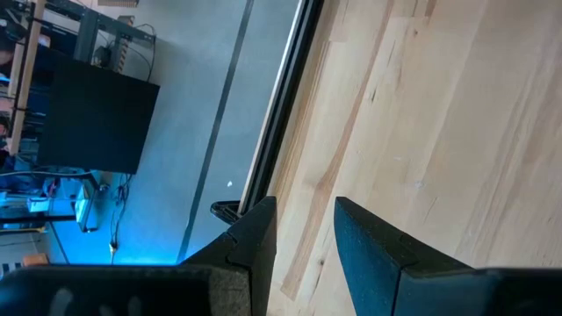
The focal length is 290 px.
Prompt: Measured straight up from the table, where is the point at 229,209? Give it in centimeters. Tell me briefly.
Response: Relative to the table, the height of the point at 229,209 is 1.9 cm.

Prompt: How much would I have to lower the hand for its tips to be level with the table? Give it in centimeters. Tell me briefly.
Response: The tool tip's height over the table is 20.2 cm.

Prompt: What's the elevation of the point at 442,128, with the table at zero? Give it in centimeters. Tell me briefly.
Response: The point at 442,128 is 0.0 cm above the table.

